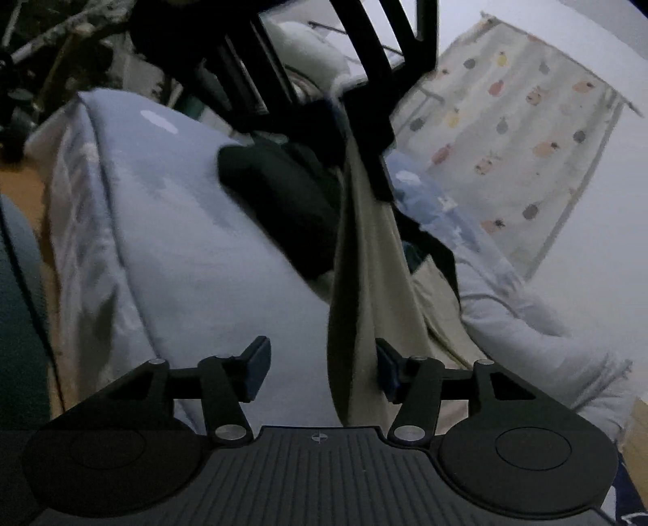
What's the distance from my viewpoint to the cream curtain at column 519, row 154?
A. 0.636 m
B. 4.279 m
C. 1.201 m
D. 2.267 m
C
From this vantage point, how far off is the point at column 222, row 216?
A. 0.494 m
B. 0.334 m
B
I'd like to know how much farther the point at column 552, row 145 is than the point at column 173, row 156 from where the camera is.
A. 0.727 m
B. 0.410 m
A
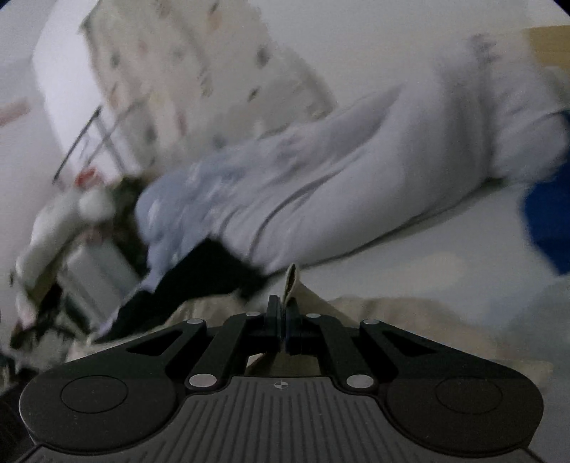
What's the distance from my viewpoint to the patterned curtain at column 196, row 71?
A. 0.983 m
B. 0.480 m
A
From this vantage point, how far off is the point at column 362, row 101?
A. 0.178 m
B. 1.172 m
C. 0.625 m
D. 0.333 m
C
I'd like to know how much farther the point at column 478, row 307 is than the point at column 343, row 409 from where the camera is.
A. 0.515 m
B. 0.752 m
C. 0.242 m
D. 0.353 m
C
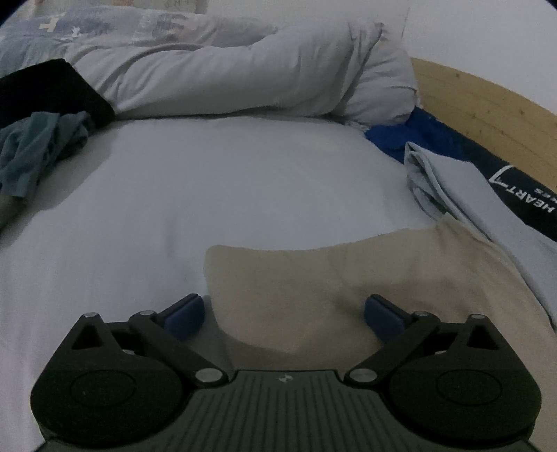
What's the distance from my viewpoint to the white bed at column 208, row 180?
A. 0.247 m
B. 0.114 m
A
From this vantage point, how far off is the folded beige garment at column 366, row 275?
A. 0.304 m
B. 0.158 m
B
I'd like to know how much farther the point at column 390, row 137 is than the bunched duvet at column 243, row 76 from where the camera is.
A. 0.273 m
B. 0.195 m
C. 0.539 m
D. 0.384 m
B
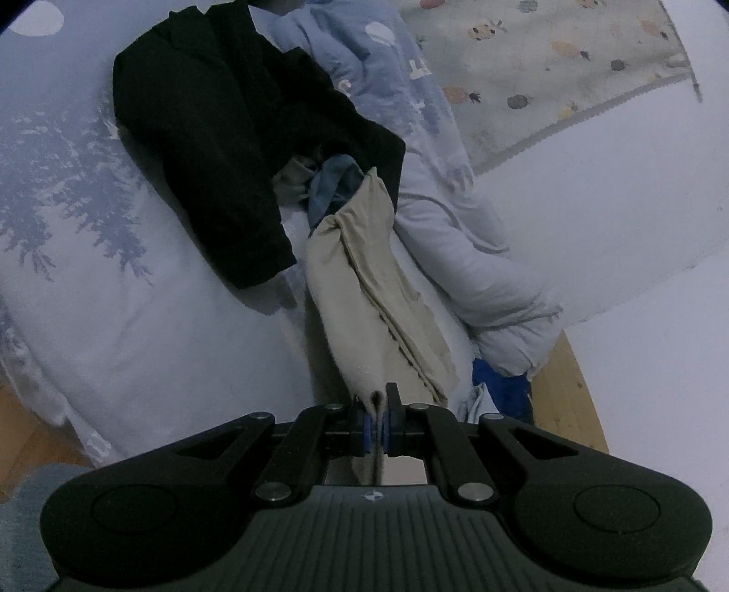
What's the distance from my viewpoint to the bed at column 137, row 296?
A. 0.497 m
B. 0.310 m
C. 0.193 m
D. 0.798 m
C
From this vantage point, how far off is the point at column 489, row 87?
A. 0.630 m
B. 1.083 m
B
